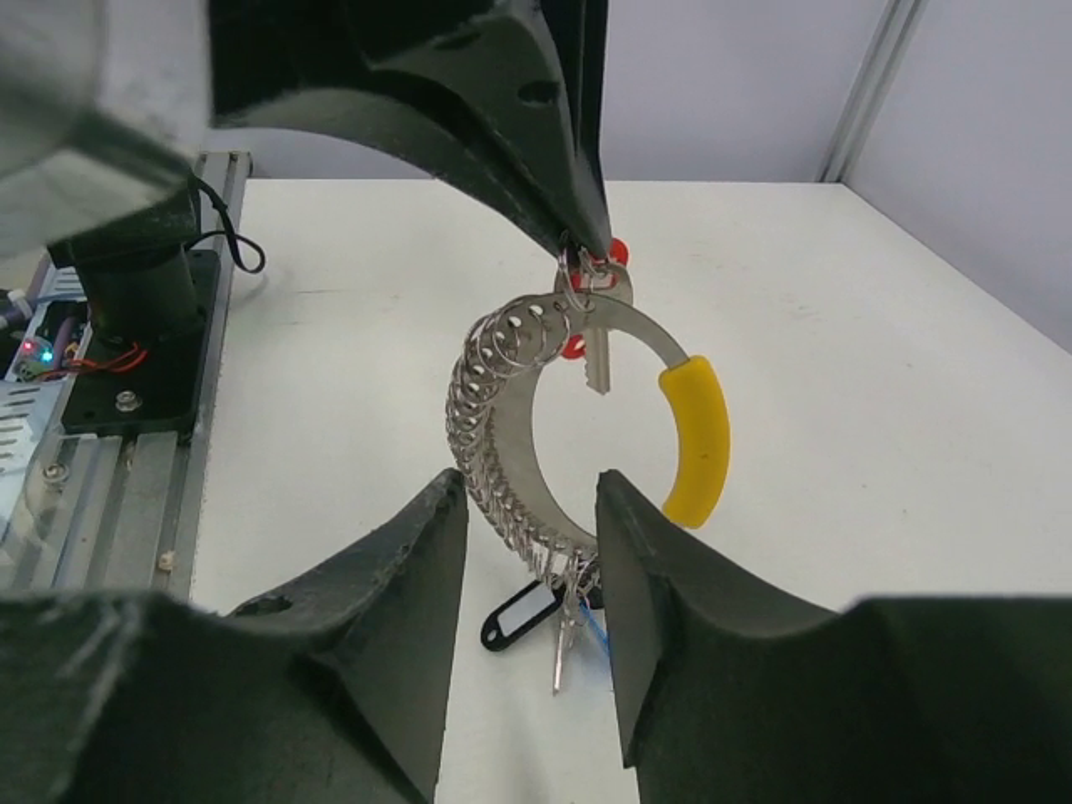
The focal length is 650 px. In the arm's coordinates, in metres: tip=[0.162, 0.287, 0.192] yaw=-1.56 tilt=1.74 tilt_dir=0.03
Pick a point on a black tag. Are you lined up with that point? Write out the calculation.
Black tag: at (520, 622)
Going straight down, the gripper lands at: (490, 778)
Error right in the image: about 0.010 m
Error up in the image: about 0.070 m
Image right, in the arm's axes = (cos(yaw), sin(yaw)) = (cos(-1.56), sin(-1.56)) = (0.011, -1.000)
Image up, in the arm's axes = (-sin(yaw), cos(yaw)) = (1.000, 0.011)
Move = error right * image right + error up * image up = 0.010 * (0.011, -1.000) + 0.070 * (1.000, 0.011) = (0.070, -0.009) m
Target = tip + move = (0.162, 0.287) + (0.070, -0.009) = (0.232, 0.278) m
Length of the move = sqrt(0.070^2 + (-0.009)^2) = 0.071 m
Lined up (within 0.02 m)? 0.071 >= 0.02, so no
